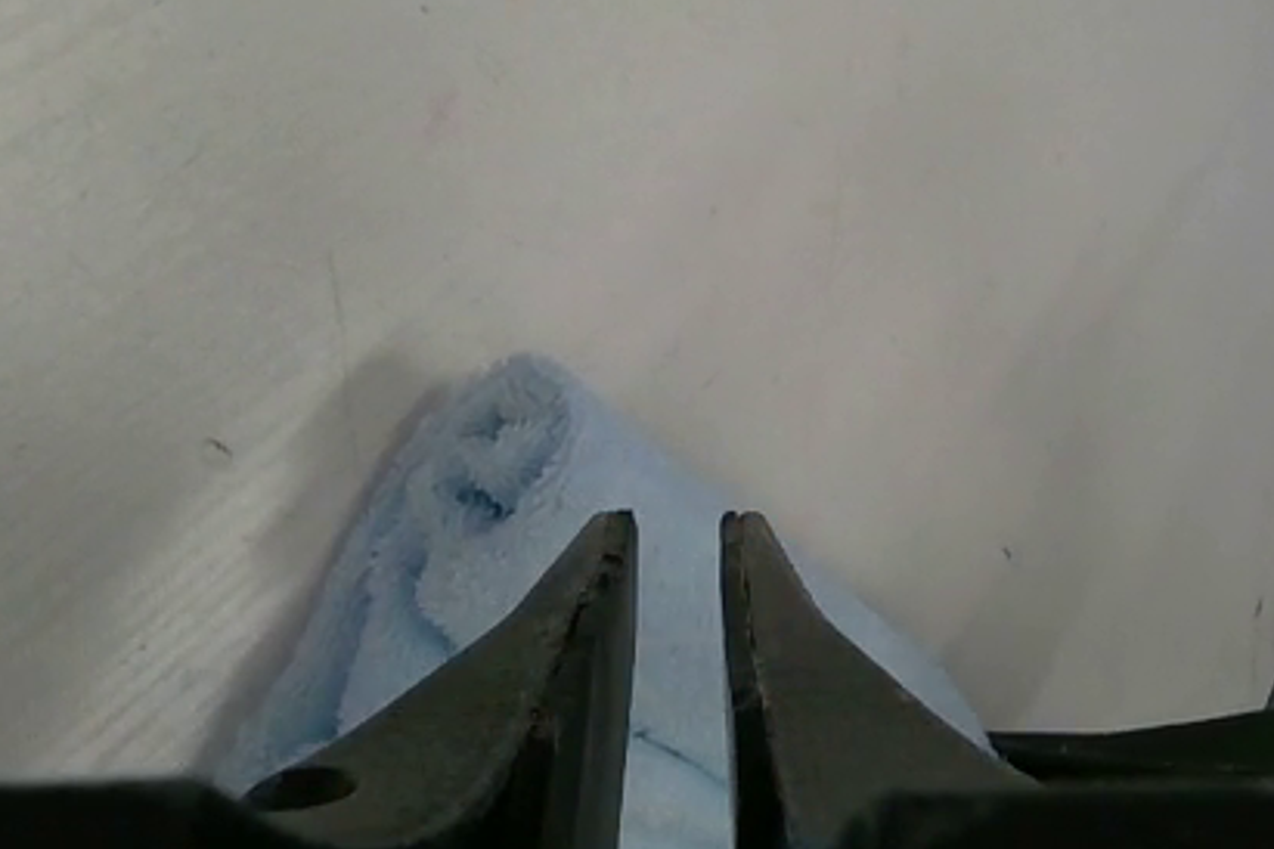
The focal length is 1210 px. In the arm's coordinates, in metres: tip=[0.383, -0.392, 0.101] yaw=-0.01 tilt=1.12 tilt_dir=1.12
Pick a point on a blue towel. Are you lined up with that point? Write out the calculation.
Blue towel: pixel (519, 457)
Where the gripper would land if lowered vertically: (365, 502)
Gap right in the picture ≈ 0.027 m
Gap up in the picture ≈ 0.008 m
Picture right, in the arm's axes = (cos(yaw), sin(yaw)) = (cos(-0.01), sin(-0.01)) = (1.000, -0.010)
Picture up, in the arm's axes = (-sin(yaw), cos(yaw)) = (0.010, 1.000)
Move = gap right × picture right + gap up × picture up = 0.027 × (1.000, -0.010) + 0.008 × (0.010, 1.000) = (0.027, 0.008) m
Goal = tip + move = (0.383, -0.392) + (0.027, 0.008) = (0.410, -0.384) m
Length of the move = √(0.027² + 0.008²) = 0.028 m
Lined up (within 0.02 m)? 0.028 ≥ 0.02, so no
